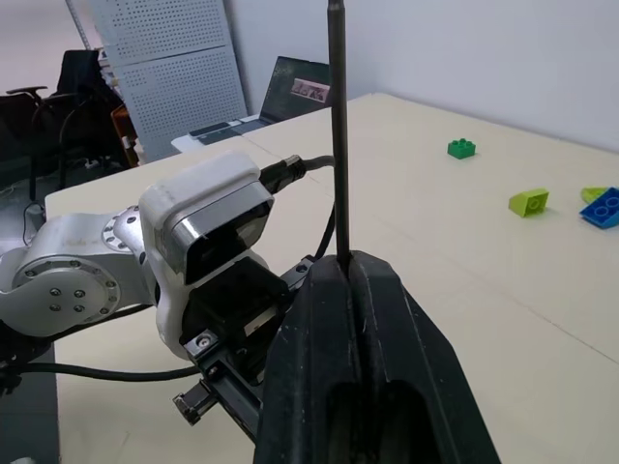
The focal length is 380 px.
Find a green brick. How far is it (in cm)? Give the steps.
Position in the image: (460, 149)
Edges: (448, 148), (475, 148)
Apparent size = 475 − 448 = 27 px
Actual size ≈ 4.0 cm
Distance from the camera = focal length × actual size / apparent size = 380 × 4.0 / 27 = 56.3 cm
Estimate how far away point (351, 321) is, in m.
0.07
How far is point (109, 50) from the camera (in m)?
1.24
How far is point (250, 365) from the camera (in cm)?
16.9
